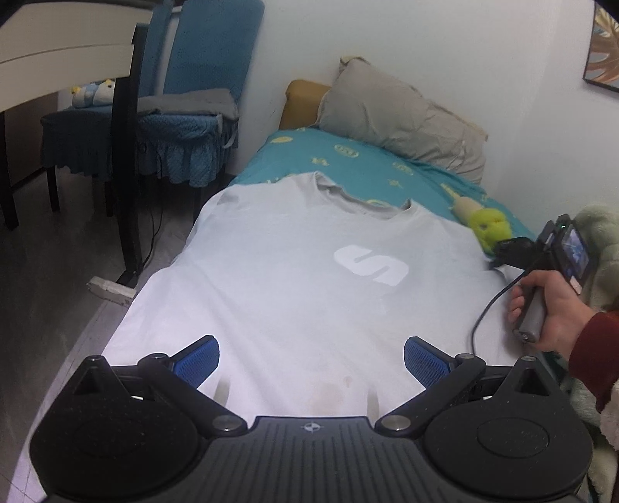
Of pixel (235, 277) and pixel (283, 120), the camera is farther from pixel (283, 120).
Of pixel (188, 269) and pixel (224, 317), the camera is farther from pixel (188, 269).
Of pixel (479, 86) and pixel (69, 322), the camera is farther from pixel (479, 86).
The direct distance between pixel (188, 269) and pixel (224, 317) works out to 78 millimetres.
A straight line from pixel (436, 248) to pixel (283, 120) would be 837 millimetres long.
